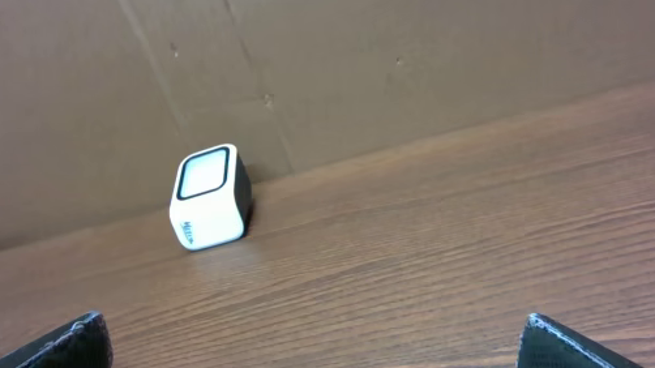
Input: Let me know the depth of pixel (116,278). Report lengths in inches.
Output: about 21.4 inches
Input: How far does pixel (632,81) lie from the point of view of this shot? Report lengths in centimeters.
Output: about 55.0 centimeters
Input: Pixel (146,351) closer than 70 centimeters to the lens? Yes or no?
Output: yes
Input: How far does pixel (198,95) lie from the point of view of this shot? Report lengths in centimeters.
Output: about 62.2 centimeters
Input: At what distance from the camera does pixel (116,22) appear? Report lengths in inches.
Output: about 22.9 inches
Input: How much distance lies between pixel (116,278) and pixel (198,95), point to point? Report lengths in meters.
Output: about 0.280 meters
